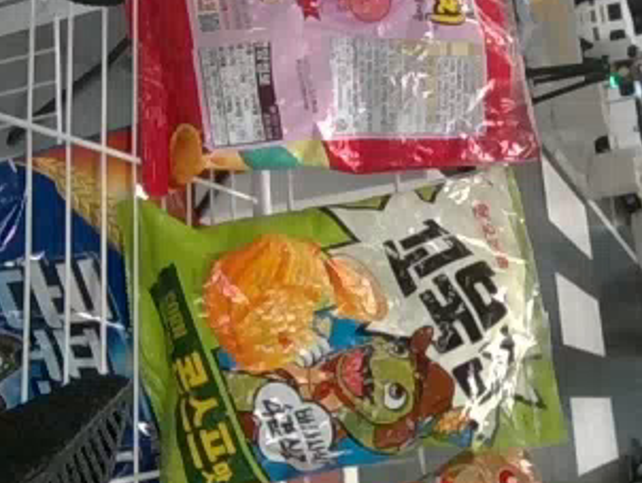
What distance is the snack bags at (334, 32) from the camera at? If something is missing from the image, reply 'unknown'.
Approximately 48.1 cm.

Find the real distance, not the image one, between the spot at pixel (166, 52) and the spot at pixel (285, 375).
Approximately 18.5 cm.

